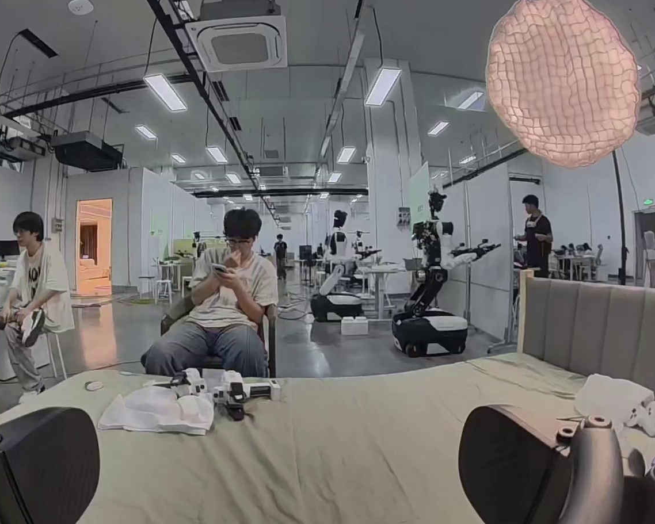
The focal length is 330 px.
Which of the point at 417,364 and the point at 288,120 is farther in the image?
the point at 288,120

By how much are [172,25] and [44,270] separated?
307.4cm

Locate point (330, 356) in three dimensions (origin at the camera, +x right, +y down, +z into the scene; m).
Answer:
(0.039, 0.914, 3.073)

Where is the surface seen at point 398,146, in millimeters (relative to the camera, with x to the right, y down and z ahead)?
(1551, -2414, 6562)

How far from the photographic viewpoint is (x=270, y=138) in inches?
322.53

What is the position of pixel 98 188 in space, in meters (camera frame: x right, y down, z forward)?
(-5.394, -1.734, 6.324)

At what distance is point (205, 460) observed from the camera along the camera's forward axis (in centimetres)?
65.4

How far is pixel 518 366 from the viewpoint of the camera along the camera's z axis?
1.213m

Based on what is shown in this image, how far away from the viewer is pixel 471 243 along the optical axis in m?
3.728

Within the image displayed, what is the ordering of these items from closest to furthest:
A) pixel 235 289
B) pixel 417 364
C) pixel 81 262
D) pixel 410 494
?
pixel 410 494 < pixel 235 289 < pixel 417 364 < pixel 81 262

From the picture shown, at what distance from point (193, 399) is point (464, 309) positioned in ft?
12.193

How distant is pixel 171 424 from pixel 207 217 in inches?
301.15

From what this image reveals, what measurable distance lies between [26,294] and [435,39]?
7.333m

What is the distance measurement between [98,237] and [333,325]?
6046 mm

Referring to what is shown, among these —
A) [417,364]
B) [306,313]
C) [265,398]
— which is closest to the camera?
[265,398]

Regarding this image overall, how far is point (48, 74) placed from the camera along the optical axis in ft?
15.096

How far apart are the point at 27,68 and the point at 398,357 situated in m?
8.892

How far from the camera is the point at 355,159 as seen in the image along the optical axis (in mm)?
7715

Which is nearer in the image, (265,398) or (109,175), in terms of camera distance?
(265,398)

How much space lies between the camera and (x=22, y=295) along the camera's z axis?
5.032ft

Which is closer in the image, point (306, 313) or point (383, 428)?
point (383, 428)

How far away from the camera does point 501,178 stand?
2938 mm

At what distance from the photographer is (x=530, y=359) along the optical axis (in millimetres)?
1260
